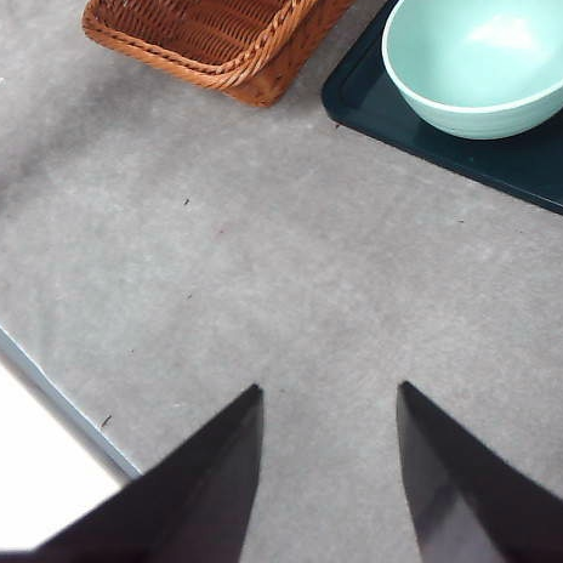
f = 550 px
end effector tip to the basket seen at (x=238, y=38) distance = 0.40 m.
end effector tip to the bowl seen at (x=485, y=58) distance = 0.31 m.
